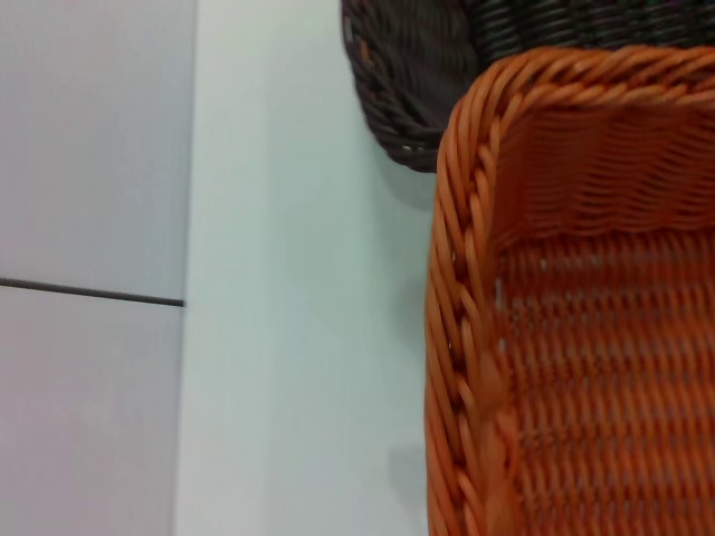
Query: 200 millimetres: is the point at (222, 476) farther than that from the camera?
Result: Yes.
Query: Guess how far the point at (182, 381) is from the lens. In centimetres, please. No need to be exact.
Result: 44 centimetres.
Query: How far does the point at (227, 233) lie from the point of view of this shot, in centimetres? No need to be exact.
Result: 44 centimetres.
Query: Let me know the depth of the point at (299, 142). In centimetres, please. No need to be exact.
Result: 42 centimetres.
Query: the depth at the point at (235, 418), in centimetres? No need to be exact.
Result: 42 centimetres.
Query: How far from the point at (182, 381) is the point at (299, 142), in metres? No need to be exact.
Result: 0.17 metres.
